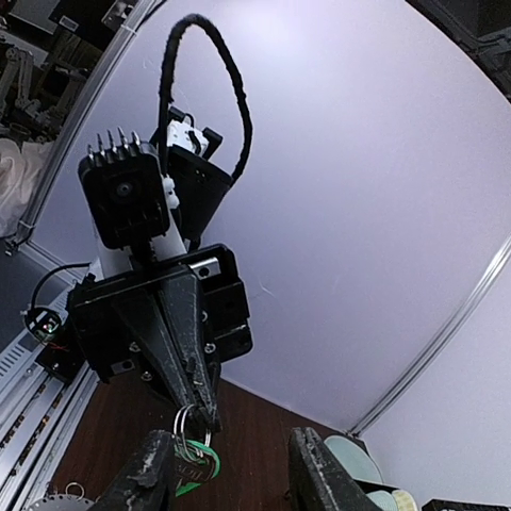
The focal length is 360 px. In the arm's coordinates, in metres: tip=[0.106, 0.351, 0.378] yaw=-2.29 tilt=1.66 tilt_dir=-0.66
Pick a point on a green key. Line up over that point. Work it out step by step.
Green key: at (194, 473)
Spot straight below the gripper: below the image
Offset right in the image ≈ 0.008 m
Offset up in the image ≈ 0.016 m
Image right, in the arm's axes = (cos(yaw), sin(yaw)) = (cos(-2.29), sin(-2.29)) = (-0.659, -0.752)
Image up, in the arm's axes = (-sin(yaw), cos(yaw)) = (0.752, -0.659)
Move = offset right × image right + offset up × image up = 0.008 × (-0.659, -0.752) + 0.016 × (0.752, -0.659) = (0.007, -0.017) m
Target = tip + move = (0.106, 0.351) + (0.007, -0.017) = (0.113, 0.334) m
Length of the move = √(0.007² + (-0.017)²) = 0.018 m
Already lined up (within 0.02 m)? 0.018 < 0.02, so yes
